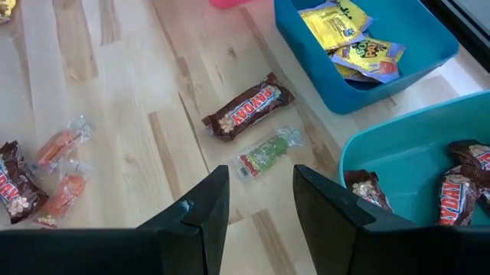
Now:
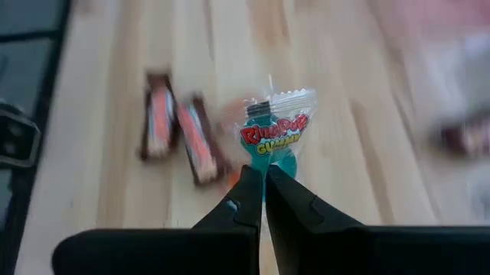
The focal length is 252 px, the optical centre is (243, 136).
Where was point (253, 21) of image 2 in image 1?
[64, 63]
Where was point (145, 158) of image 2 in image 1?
out of view
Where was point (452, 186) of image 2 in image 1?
[225, 160]
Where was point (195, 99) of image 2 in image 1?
[6, 148]
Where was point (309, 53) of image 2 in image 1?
[113, 81]
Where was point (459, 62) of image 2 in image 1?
[229, 60]
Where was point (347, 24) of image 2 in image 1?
[144, 48]
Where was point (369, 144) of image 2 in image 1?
[163, 145]
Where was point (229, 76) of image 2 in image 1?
[46, 118]
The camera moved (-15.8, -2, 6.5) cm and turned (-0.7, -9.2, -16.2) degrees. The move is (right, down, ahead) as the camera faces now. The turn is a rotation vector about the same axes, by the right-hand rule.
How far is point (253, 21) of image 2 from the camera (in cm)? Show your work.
Same point in image 1: (64, 63)
Lens distortion: small
Without the rotation = (64, 63) rotated by (0.7, 9.2, 16.2) degrees = (143, 28)
Disparity in x = 143 - 253 = -110 px
Pixels from centre = 143 - 243 = -100 px
Depth = (focal length × move right - pixels from centre × move ahead) / disparity = (252 × (-15.8) - (-100) × 6.5) / (-110) = (-3981.6 - (-650)) / (-110) = -3331.6 / (-110) = 30.3 cm
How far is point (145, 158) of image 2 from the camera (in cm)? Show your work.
Same point in image 1: out of view, so can't triangulate
Depth by eye ≈ 22.8 cm
